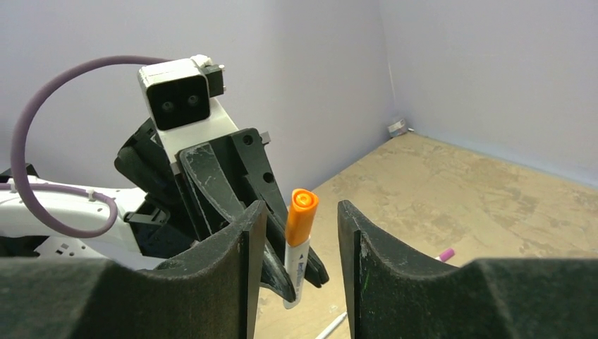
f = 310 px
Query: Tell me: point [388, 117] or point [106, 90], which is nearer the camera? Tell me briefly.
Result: I'd say point [106, 90].
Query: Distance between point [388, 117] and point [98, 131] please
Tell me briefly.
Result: Looks like 78.9 cm.
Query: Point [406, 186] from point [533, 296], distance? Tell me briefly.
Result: Estimated: 75.5 cm.
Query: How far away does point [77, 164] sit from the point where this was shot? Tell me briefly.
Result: Somewhere near 60.6 cm.
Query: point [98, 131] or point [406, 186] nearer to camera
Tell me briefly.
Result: Point [98, 131] is nearer.
